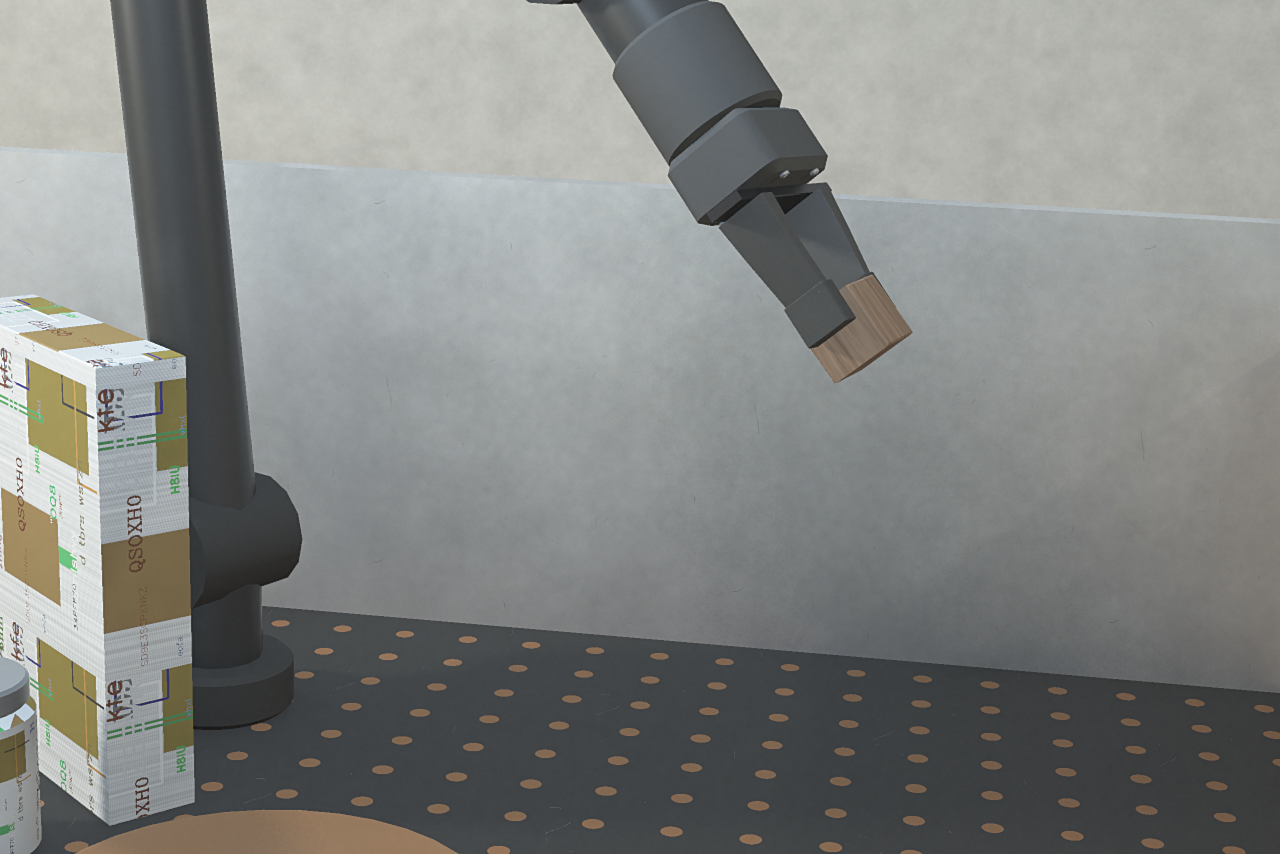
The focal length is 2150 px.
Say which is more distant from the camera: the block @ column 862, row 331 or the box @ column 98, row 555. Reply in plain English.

the box

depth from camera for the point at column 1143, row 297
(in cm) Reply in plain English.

About 144.0 centimetres from the camera.

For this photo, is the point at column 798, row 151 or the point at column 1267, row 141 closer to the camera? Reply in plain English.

The point at column 798, row 151 is nearer.

